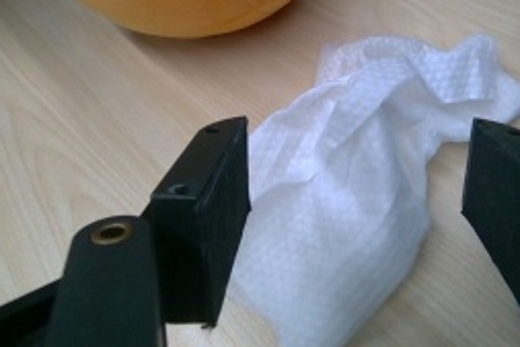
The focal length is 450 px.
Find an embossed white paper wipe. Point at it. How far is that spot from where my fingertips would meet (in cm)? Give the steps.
Where the fingertips would meet: at (349, 143), depth ~ 11.2 cm
Embossed white paper wipe: at (342, 148), depth ~ 15.6 cm
Forward = object depth - fingertip depth = 15.6 - 11.2 = 4.4 cm
Right of the fingertips ~ 0.1 cm
Down from the fingertips ~ 0.5 cm
Total distance = sqrt(forward**2 + right**2 + down**2) = sqrt(4.4**2 + 0.1**2 + 0.5**2) = 4.4 cm
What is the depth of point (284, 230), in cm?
16.1
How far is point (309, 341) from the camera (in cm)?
13.9
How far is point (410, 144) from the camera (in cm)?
17.1
